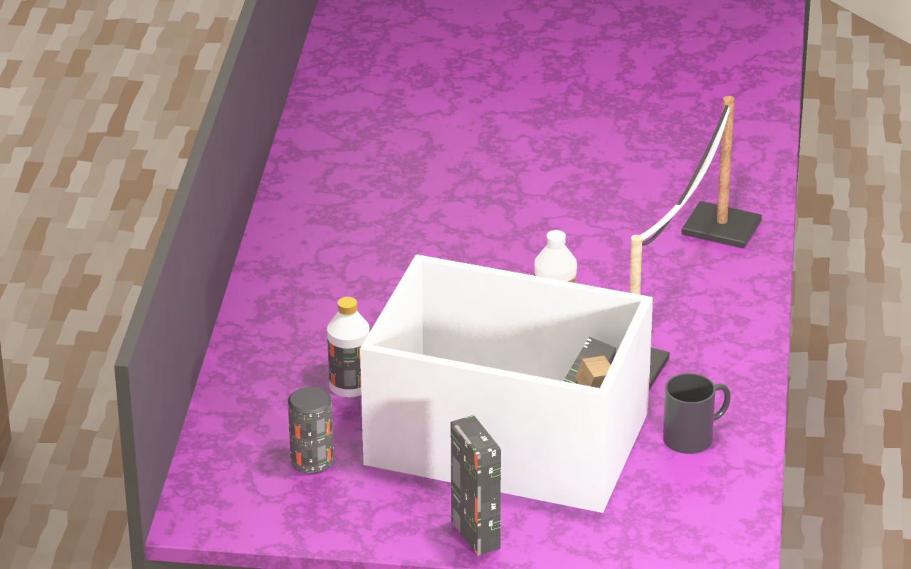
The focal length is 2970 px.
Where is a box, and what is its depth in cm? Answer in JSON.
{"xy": [475, 484], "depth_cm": 428.6}
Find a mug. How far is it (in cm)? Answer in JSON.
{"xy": [691, 412], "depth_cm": 450.6}
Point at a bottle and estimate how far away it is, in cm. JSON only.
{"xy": [346, 348], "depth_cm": 462.1}
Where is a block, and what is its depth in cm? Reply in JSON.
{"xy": [593, 371], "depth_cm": 443.6}
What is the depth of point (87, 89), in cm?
703.8
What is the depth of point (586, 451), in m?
4.38
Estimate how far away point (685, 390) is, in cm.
457.5
